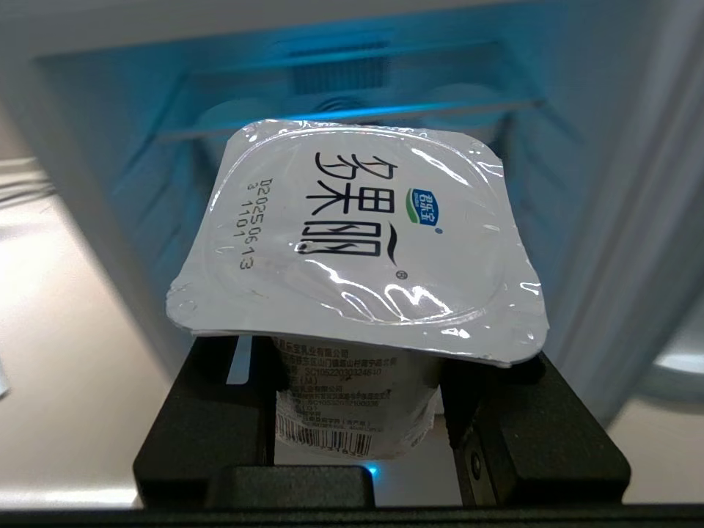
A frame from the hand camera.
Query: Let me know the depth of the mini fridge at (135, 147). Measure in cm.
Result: 34.5 centimeters
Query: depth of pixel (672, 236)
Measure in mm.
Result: 231 millimeters
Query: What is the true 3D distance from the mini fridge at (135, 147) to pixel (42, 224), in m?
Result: 0.626 meters
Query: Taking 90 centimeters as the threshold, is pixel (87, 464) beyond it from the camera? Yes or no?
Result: no
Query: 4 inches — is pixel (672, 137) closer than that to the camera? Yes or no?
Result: no
